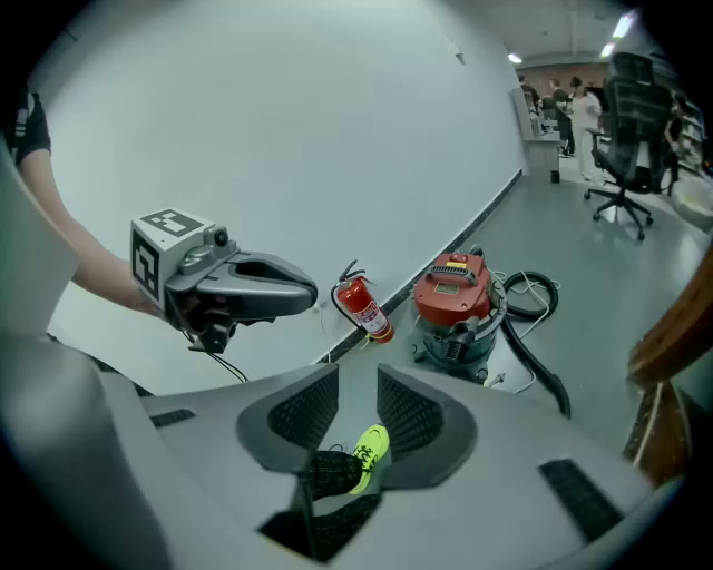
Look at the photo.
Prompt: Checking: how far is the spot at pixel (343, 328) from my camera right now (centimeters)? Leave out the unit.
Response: 89.1

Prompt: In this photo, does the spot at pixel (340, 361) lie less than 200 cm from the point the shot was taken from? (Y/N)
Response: Y.

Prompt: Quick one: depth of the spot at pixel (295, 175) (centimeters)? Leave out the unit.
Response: 51.7

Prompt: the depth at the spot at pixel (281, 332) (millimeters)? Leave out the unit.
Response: 728

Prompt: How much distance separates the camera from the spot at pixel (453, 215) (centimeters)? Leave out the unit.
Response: 95.9

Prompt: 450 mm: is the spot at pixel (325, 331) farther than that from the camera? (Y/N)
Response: Y.

